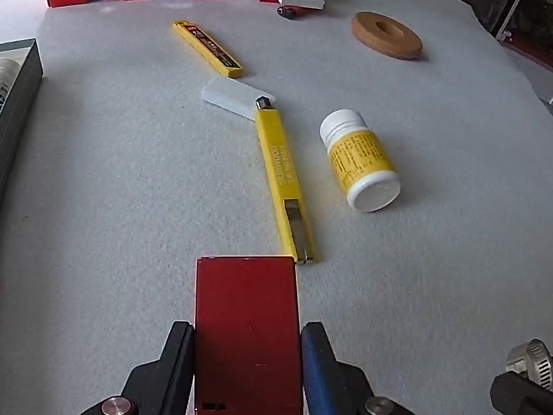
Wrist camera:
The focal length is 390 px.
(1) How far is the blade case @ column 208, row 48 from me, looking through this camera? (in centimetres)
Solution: Around 29.2 centimetres.
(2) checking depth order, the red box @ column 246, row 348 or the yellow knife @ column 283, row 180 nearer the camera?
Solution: It's the red box.
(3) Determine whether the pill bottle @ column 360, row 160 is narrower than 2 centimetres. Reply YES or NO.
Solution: NO
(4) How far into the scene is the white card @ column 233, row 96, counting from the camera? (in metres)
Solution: Its depth is about 0.258 metres.
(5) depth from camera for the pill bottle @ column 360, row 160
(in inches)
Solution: Somewhere near 8.3 inches.
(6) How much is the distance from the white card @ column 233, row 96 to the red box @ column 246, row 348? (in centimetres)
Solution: 19.6 centimetres or so.
